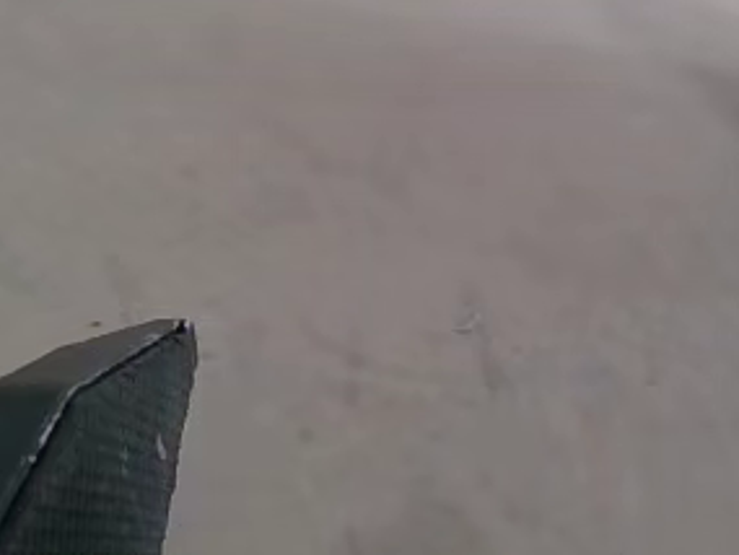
**Range to the spot at 615,110?
a) 26 cm
b) 15 cm**
a)

**Which sits in front relative to the camera, the spot at 416,413 or the spot at 398,164?
a) the spot at 398,164
b) the spot at 416,413**
b)

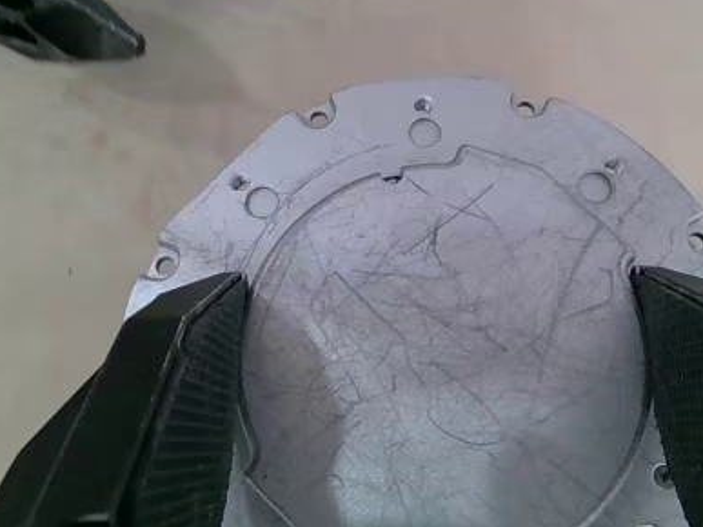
**Range to the spot at 534,389?
a) 6 cm
b) 3 cm
c) 10 cm
d) 4 cm**
c)

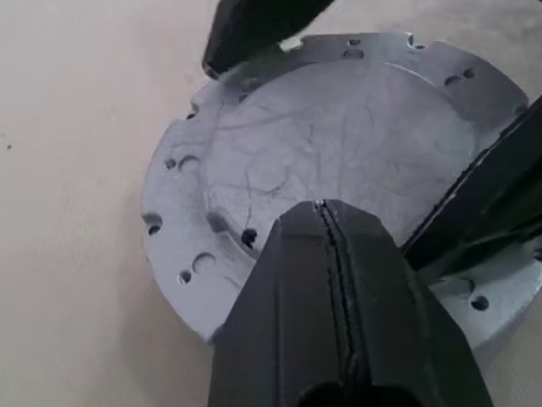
**Range to the spot at 291,120?
a) 8 cm
b) 13 cm**
b)

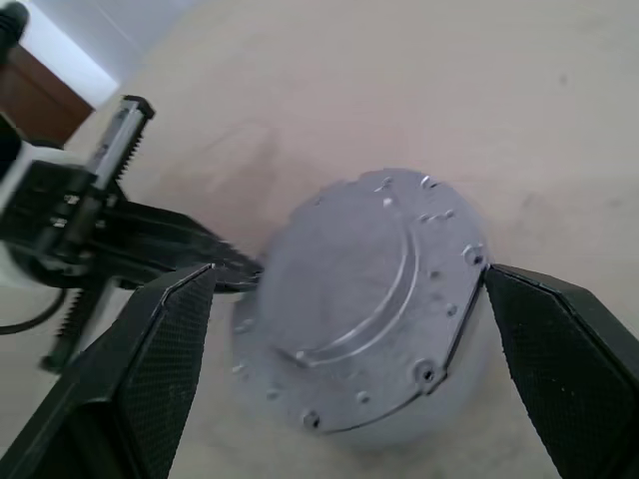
**Range to the spot at 296,268?
a) 14 cm
b) 8 cm**
a)

